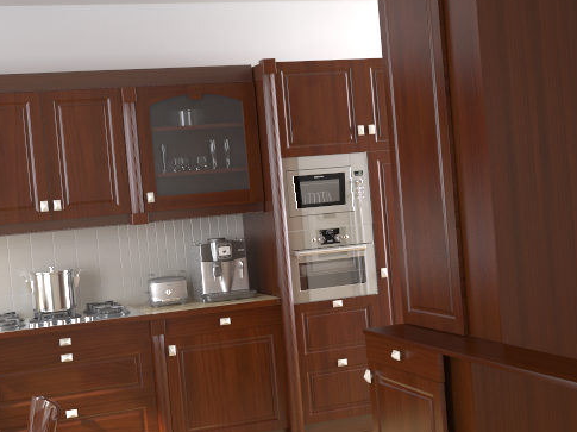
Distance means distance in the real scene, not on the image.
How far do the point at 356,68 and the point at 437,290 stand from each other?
2038 millimetres

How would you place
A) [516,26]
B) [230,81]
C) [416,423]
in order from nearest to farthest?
[516,26] < [416,423] < [230,81]

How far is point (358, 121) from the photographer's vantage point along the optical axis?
5590 mm

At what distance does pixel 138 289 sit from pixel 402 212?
216 centimetres

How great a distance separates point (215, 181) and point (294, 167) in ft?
1.36

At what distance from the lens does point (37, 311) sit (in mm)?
5283

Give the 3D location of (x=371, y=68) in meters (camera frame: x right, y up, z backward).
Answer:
(0.45, 0.79, -5.62)

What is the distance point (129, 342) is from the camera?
5.19 m

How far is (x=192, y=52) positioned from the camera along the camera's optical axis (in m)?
5.89

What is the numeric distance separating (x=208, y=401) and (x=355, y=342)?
0.85 m

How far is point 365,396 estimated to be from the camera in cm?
560

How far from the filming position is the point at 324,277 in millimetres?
5530

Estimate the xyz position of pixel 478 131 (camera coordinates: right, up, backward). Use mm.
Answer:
(639, 283, -3507)

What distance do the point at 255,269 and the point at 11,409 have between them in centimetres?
152

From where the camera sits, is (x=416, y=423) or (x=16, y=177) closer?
(x=416, y=423)

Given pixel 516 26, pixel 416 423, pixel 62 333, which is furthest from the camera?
pixel 62 333

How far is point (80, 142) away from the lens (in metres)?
5.24

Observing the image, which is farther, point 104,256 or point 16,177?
point 104,256

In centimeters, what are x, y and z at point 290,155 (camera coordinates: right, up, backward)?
(1, 32, -547)

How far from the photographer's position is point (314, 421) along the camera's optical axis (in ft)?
18.1

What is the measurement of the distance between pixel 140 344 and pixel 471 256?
2142 mm

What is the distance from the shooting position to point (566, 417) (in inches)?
140

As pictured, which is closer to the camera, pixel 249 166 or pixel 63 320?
pixel 63 320
